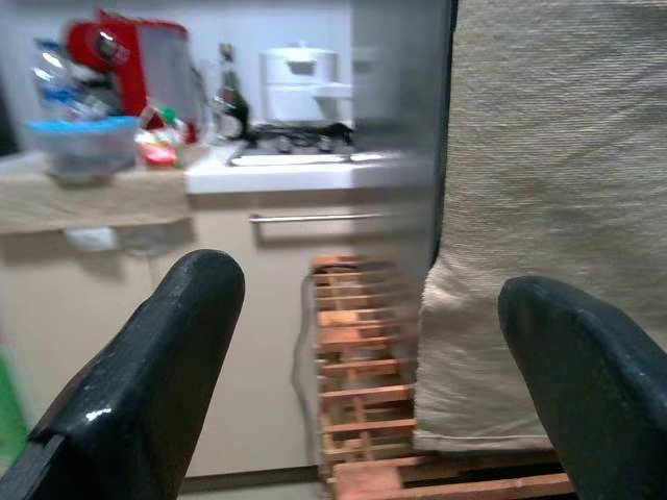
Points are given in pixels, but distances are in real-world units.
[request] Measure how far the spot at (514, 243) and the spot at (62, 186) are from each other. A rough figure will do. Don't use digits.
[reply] six hundred ninety-three millimetres
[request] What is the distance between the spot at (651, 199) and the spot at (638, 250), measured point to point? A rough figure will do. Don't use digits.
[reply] thirty-three millimetres
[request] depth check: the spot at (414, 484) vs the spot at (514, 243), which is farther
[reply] the spot at (414, 484)
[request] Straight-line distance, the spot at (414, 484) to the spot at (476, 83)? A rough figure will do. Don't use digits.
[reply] three hundred seven millimetres
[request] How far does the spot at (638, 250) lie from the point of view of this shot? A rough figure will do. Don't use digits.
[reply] two hundred sixty-two millimetres
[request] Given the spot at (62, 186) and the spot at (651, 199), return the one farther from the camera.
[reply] the spot at (62, 186)
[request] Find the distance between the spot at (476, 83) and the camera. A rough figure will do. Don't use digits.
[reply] two hundred thirty-three millimetres
